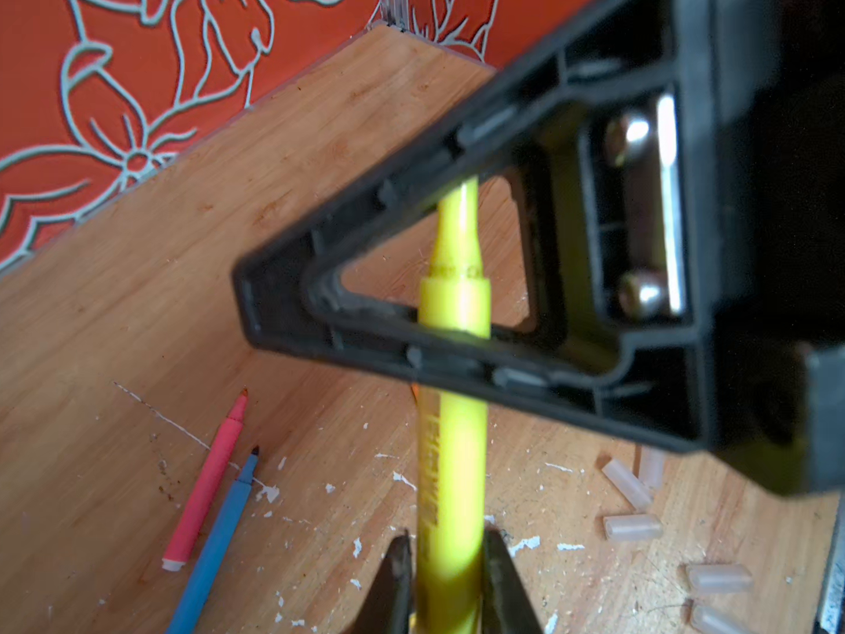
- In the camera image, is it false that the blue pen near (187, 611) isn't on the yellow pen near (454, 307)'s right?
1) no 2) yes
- 1)
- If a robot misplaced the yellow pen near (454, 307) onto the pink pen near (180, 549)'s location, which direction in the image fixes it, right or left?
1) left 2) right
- 2)
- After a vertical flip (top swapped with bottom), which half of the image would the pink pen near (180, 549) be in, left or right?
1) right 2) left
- 2)
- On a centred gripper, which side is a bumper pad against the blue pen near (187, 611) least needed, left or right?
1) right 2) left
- 1)
